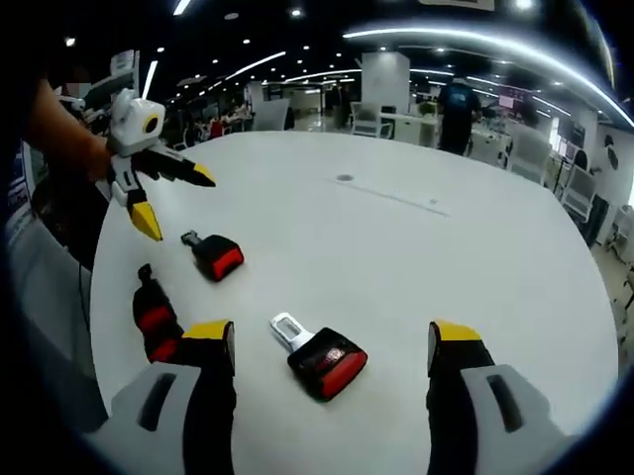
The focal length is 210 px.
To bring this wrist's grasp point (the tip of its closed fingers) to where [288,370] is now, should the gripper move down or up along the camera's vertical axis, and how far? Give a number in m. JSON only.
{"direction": "down", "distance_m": 0.058}

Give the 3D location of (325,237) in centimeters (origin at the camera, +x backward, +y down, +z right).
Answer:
(-31.8, 0.5, 0.2)

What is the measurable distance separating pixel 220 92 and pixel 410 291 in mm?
7088

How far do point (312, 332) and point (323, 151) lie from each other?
2.447 ft

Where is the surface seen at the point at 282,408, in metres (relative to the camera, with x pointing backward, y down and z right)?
(-0.124, 0.141, -0.033)

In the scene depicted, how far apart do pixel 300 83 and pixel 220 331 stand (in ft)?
22.243

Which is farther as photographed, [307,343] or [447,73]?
[447,73]

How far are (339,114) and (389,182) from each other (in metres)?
5.310

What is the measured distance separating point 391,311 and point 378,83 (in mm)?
5588

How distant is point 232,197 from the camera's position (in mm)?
471

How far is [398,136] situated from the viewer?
255.3cm

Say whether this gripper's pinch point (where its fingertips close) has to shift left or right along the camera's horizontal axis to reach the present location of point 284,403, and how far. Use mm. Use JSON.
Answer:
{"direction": "left", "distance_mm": 36}

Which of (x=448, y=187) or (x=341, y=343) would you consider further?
(x=448, y=187)

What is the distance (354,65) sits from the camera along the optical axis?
440.6cm

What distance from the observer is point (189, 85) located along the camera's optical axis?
164.50 inches

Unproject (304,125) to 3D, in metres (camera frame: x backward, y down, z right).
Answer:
(-4.984, -2.875, -0.504)

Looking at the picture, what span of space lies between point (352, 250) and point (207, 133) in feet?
17.624

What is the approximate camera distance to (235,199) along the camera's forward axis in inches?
18.19

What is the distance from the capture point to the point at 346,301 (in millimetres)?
219

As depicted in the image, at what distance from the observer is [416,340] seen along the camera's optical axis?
6.66 inches

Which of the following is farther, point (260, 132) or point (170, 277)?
point (260, 132)

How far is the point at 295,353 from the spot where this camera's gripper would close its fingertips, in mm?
47

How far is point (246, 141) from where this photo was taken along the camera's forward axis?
4.061 ft

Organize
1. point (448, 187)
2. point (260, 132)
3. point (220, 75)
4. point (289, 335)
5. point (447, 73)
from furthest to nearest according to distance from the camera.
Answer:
1. point (220, 75)
2. point (447, 73)
3. point (260, 132)
4. point (448, 187)
5. point (289, 335)

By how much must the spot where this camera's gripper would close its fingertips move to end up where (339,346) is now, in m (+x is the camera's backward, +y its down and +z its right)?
(-0.020, 0.025, 0.008)

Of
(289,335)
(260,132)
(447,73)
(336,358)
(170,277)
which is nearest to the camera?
(336,358)

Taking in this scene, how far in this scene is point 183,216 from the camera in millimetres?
413
